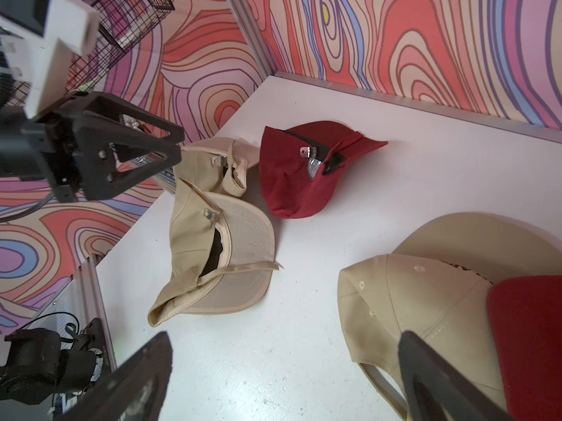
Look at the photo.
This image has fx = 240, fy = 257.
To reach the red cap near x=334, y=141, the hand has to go right.
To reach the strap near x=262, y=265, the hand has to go left.
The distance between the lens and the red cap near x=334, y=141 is 44 cm.
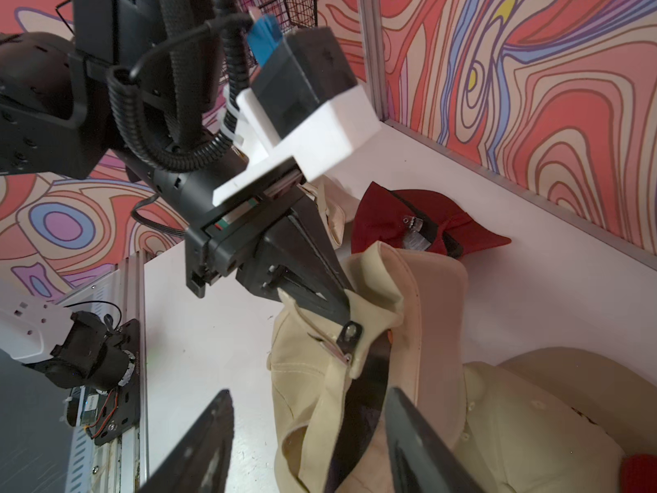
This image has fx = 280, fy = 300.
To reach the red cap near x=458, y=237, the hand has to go right.
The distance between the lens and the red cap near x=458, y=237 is 42 cm.
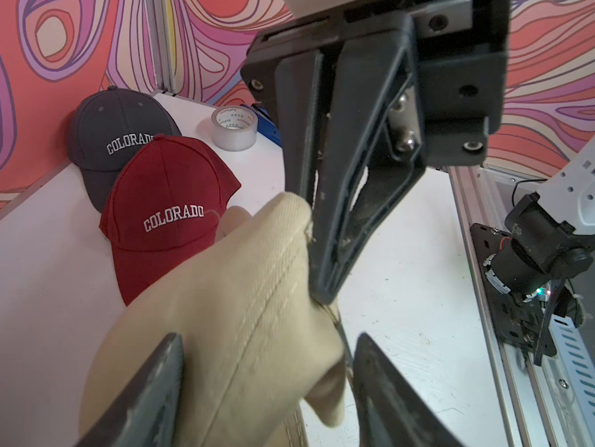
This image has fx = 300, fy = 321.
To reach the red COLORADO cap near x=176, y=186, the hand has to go left.
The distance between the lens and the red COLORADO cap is 39 cm.
